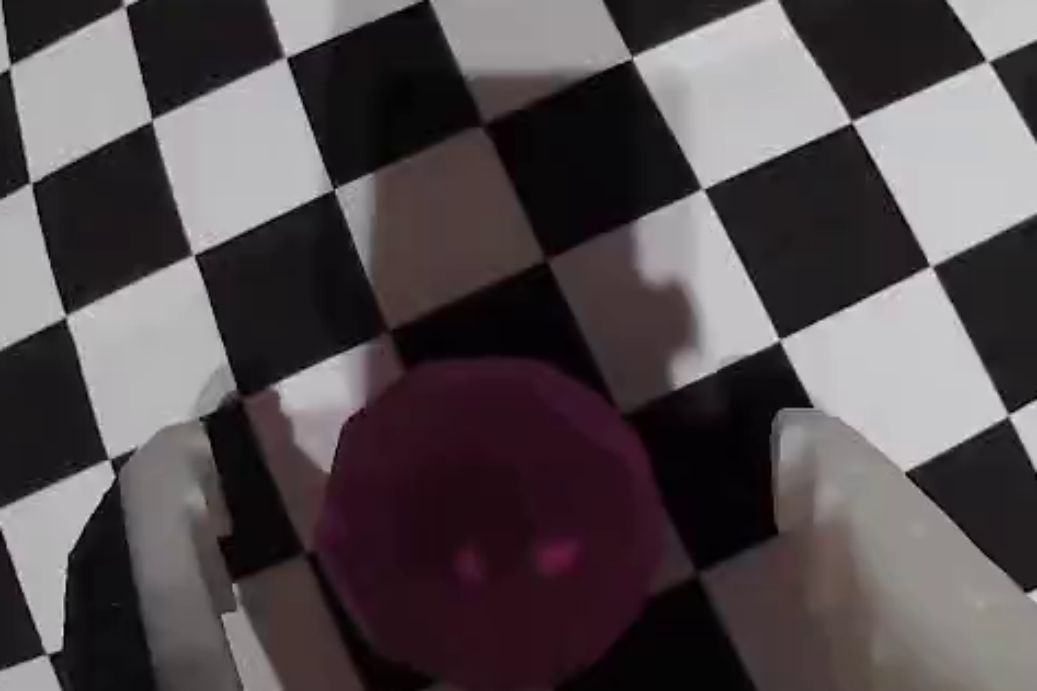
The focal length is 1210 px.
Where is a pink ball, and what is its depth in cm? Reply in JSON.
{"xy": [489, 529], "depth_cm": 10.5}
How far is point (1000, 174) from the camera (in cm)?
14.4
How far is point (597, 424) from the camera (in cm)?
11.4
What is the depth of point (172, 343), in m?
0.14
